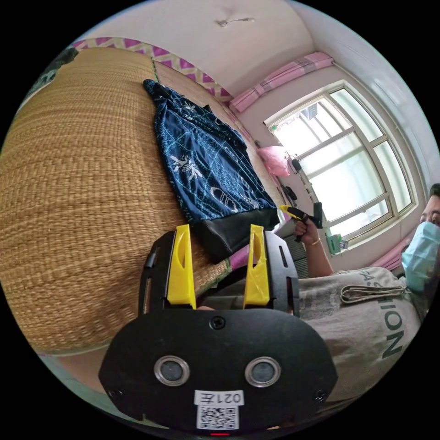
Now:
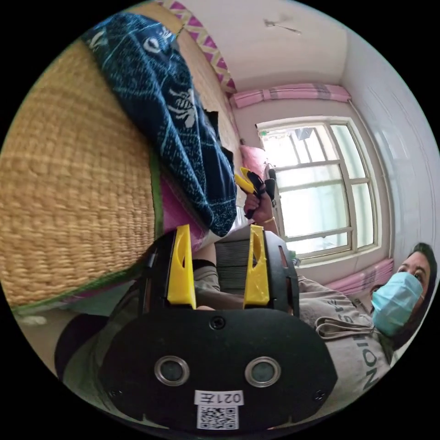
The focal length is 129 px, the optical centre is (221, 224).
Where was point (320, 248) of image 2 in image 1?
[366, 223]
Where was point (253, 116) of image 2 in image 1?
[258, 114]
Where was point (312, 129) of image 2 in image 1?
[316, 104]
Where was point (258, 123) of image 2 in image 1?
[265, 120]
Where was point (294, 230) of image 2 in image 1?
[334, 213]
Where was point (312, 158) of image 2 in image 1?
[330, 133]
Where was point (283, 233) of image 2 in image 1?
[324, 219]
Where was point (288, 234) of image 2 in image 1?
[330, 219]
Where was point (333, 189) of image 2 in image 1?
[360, 157]
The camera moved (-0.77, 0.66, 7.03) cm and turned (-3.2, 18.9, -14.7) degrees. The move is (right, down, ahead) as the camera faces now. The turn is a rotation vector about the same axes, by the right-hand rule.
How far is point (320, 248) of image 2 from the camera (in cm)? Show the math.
In image 1: (366, 223)
Lens distortion: too large to triangulate
Estimated depth ≈ 175.1 cm
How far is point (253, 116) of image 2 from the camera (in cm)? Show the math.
In image 1: (258, 114)
Lens distortion: too large to triangulate
Estimated depth ≈ 155.6 cm
